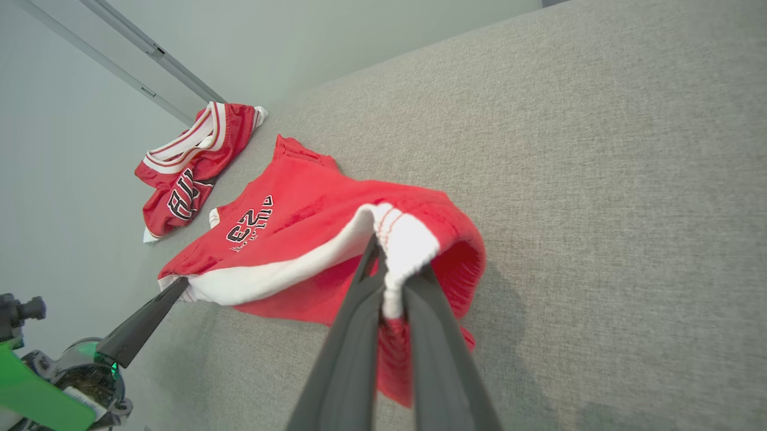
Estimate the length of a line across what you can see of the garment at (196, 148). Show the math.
True span ≈ 21.3 cm
Opposite edges: (144, 220), (229, 103)
Span in the image = sqrt((229 - 144)^2 + (220 - 103)^2) = 145 px
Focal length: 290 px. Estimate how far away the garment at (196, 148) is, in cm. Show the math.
Distance from the camera = focal length * true span / span in the image = 290 * 21.3 / 145 = 42.6 cm
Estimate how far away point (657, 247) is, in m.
0.13
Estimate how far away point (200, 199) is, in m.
0.41
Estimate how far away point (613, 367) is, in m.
0.12
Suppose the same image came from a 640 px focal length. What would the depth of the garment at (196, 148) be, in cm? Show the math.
Distance from the camera = focal length * true span / span in the image = 640 * 21.3 / 145 = 94.0 cm
